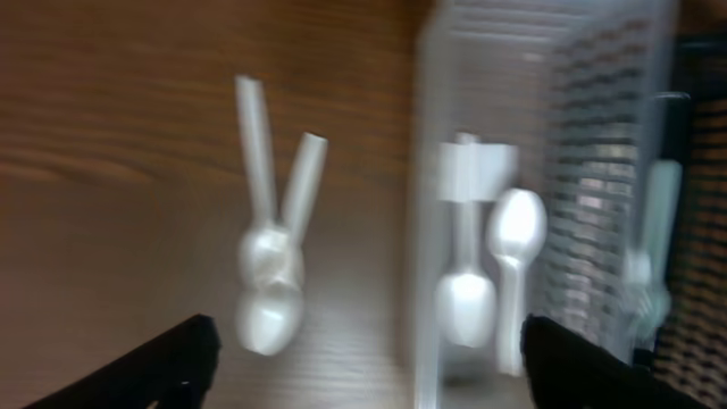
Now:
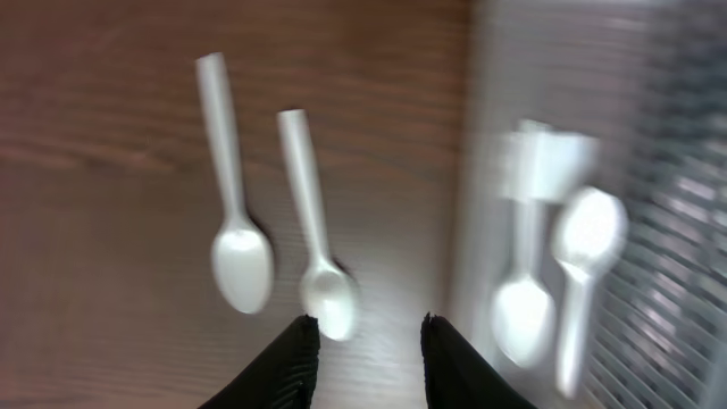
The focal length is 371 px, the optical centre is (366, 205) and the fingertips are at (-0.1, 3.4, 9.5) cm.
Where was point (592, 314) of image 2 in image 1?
[525, 296]
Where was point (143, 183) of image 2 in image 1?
[124, 194]
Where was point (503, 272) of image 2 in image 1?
[447, 265]
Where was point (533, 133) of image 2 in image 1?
[466, 144]
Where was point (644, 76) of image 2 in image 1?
[550, 96]
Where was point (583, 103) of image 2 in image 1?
[505, 119]
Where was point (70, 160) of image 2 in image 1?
[53, 174]
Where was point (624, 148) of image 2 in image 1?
[539, 155]
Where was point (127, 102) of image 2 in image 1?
[112, 119]
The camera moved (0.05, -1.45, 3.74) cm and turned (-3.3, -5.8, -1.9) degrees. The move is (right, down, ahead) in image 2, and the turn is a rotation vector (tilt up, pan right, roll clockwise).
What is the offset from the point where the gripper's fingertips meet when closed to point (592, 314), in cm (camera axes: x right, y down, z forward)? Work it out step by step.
Same point in image 1: (525, 296)
Lens distortion: small
Without the rotation = (525, 296) rotated by (3.3, 5.8, 1.9) degrees = (566, 284)
Shift in y = 284 - 314 = -30 px
Pixels from centre = 284 - 205 = 79 px
Depth = (focal length * move down - pixels from centre * move ahead) / shift = (371 * (-1.45) - 79 * 3.74) / (-30) = (-537.95 - 295.46) / (-30) = -833.41 / (-30) = 27.8 cm
Right of the camera: about 17.2 cm
Down from the camera: about 8.3 cm
From the fingertips = (right, down, depth) - fingertips = (17.2, 8.3, 27.8) - (-0.1, 3.4, 9.5) = (17.3, 4.9, 18.3) cm
Is that point where the fingertips would close? no
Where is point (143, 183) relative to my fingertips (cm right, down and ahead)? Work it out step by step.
Same point in image 1: (124, 194)
Lens distortion: small
Without the rotation = (124, 194) rotated by (3.3, 5.8, 1.9) degrees = (174, 167)
Shift in x = 174 - 143 = 31 px
Pixels from centre = 174 - 366 = -192 px
Depth = (focal length * move right - pixels from centre * move ahead) / shift = (371 * 0.05 - (-192) * 3.74) / 31 = (18.55 - (-718.08)) / 31 = 736.63 / 31 = 23.8 cm
Right of the camera: about -14.5 cm
Down from the camera: about -1.4 cm
From the fingertips = (right, down, depth) - fingertips = (-14.5, -1.4, 23.8) - (-0.1, 3.4, 9.5) = (-14.4, -4.8, 14.3) cm
Is that point where the fingertips would close? no
